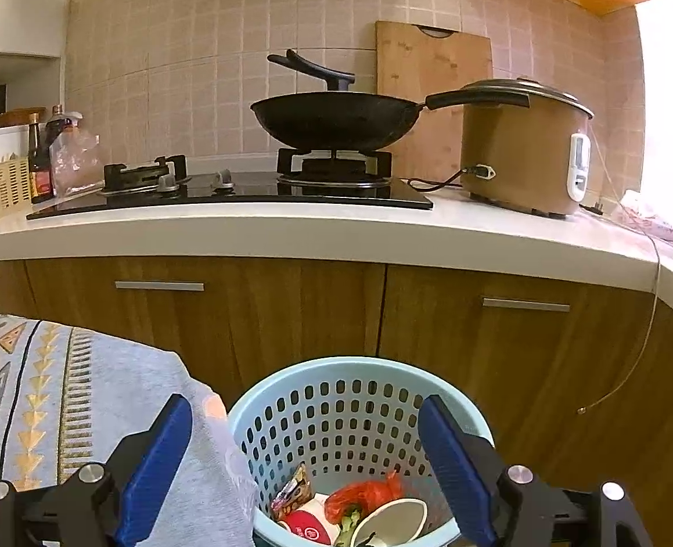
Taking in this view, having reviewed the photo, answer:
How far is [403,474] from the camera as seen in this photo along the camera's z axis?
1.419ft

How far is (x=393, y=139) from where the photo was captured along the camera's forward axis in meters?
0.597

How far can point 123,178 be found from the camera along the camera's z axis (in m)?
0.640

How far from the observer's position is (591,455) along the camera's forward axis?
536 millimetres

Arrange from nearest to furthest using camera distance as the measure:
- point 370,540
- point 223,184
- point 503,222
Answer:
point 370,540, point 503,222, point 223,184

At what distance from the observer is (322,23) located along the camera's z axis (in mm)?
797

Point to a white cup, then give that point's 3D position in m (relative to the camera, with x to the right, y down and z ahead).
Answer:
[390,524], at (0.066, 0.273, 0.321)

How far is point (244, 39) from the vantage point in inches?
32.06

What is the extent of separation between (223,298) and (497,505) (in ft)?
1.418

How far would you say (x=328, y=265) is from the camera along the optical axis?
430mm

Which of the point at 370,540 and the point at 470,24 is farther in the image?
the point at 470,24

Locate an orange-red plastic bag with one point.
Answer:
[364, 495]

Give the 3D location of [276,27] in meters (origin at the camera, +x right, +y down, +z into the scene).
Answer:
(-0.146, -0.681, 0.802)

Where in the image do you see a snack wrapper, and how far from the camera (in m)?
[291,495], 0.410 m

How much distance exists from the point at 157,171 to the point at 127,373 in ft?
1.779

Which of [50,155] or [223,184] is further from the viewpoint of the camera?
[50,155]

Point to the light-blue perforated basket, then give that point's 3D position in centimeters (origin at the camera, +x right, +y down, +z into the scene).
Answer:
[344,457], at (1.4, 26.2, 46.5)

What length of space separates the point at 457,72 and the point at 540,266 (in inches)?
25.94

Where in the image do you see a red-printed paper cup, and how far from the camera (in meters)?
(309, 524), 0.378 meters

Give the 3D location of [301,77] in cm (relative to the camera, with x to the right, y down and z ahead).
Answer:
(-8.4, -52.9, 85.5)

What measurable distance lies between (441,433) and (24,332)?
0.473 m

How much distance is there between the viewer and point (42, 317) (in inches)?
18.99
